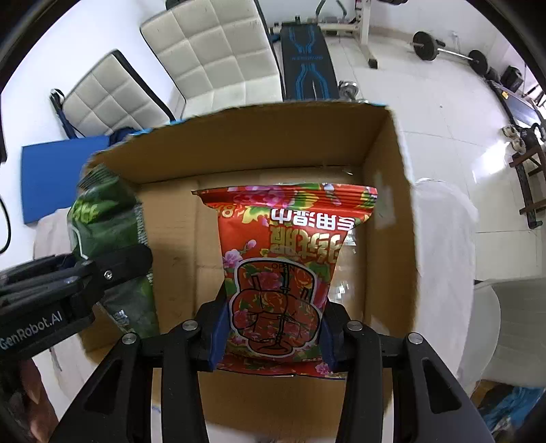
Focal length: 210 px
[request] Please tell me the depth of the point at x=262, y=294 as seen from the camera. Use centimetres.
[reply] 8.1 centimetres
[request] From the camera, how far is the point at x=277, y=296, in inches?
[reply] 3.2 inches
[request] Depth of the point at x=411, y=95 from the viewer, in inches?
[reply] 34.6 inches
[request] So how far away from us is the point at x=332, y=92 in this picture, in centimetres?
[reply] 82.3 centimetres
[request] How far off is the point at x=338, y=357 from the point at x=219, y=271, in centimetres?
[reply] 17.3 centimetres
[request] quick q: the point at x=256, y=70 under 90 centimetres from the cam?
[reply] yes
